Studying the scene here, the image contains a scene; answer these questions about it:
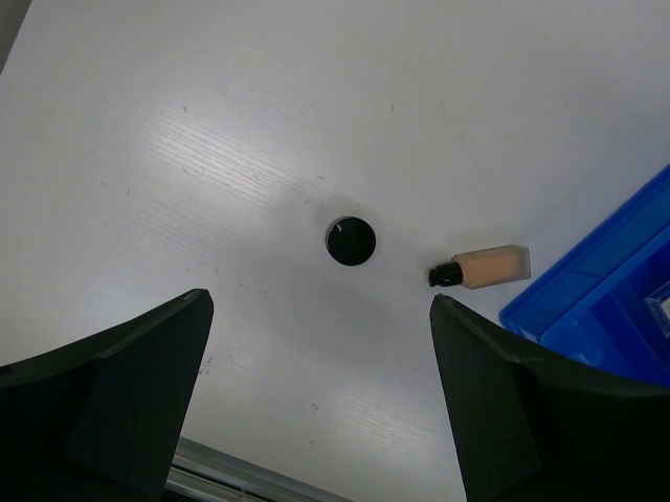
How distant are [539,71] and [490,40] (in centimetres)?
6.0

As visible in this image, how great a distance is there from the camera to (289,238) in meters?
0.402

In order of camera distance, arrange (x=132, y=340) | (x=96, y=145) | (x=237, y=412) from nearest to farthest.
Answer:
(x=132, y=340) → (x=96, y=145) → (x=237, y=412)

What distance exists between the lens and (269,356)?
415mm

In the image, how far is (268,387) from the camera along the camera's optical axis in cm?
41.9

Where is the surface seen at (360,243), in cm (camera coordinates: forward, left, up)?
(37.8, -2.3, 1.1)

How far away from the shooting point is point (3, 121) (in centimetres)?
36.1

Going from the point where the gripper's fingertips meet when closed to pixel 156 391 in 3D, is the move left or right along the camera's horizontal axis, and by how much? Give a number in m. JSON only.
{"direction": "left", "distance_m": 0.040}

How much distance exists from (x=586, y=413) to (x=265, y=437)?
41.7 cm

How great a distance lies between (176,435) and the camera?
12.1 cm

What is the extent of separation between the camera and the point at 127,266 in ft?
1.275

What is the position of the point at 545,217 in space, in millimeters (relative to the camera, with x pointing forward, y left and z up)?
(428, -221, 40)

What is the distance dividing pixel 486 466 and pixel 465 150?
0.361 metres

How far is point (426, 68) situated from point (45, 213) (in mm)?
383

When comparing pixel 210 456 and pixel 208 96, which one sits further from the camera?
pixel 210 456

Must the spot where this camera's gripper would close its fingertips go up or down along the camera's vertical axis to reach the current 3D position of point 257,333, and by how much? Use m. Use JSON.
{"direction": "down", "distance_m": 0.062}

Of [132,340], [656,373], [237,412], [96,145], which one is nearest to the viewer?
[132,340]

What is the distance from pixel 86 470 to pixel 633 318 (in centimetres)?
52.2

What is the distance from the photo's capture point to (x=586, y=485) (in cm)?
6.4

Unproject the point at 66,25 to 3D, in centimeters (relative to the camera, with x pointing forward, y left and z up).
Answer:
(35.7, 23.6, 20.1)

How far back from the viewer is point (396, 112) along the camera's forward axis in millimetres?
397

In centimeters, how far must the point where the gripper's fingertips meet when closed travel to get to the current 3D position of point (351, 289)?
26.8

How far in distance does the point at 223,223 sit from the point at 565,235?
354mm

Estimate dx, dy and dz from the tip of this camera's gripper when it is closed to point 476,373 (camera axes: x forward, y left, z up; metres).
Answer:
(-0.045, -0.042, -0.014)

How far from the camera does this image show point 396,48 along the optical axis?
1.278ft

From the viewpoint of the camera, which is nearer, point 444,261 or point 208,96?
point 208,96

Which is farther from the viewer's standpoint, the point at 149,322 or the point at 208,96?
the point at 208,96
